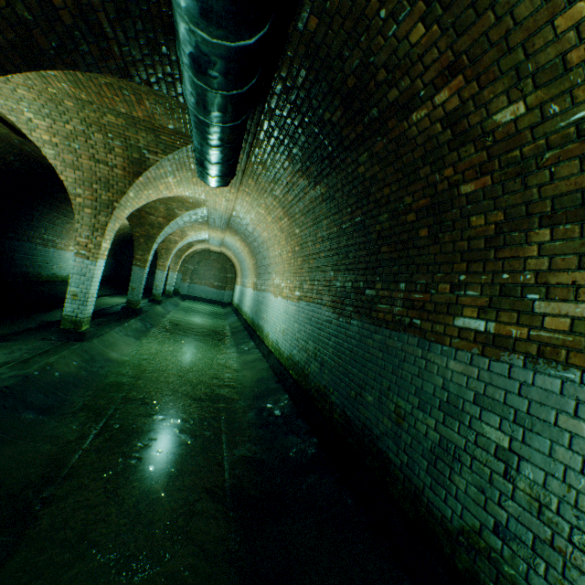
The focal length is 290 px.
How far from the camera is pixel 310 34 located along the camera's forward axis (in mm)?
2672

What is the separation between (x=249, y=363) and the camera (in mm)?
8430

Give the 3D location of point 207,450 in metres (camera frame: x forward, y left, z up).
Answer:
(4.23, 1.22, -2.28)

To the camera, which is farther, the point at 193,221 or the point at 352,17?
the point at 193,221

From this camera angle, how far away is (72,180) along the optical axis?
6020 millimetres

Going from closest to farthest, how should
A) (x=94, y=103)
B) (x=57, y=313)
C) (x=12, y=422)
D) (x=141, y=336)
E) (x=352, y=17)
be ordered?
1. (x=352, y=17)
2. (x=12, y=422)
3. (x=94, y=103)
4. (x=141, y=336)
5. (x=57, y=313)

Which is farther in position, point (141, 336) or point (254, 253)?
point (254, 253)

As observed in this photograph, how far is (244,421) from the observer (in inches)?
198

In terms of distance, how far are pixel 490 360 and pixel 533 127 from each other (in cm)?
158

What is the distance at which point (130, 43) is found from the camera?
300cm

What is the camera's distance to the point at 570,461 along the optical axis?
63.8 inches

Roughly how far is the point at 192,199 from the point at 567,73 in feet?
31.2

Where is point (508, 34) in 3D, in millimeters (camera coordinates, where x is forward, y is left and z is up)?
(1751, -1294, 1546)

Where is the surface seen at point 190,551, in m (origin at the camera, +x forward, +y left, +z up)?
(2.63, 0.92, -2.33)

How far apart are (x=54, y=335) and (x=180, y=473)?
4780mm

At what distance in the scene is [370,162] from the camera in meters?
3.40

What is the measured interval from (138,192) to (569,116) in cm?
727

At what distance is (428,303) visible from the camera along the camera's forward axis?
2861 mm

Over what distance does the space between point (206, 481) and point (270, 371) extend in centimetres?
381

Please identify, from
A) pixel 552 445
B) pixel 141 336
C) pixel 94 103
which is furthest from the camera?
pixel 141 336

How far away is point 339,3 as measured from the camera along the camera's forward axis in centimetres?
231

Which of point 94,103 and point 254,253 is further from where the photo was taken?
point 254,253

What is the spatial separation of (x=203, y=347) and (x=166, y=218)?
16.2 ft
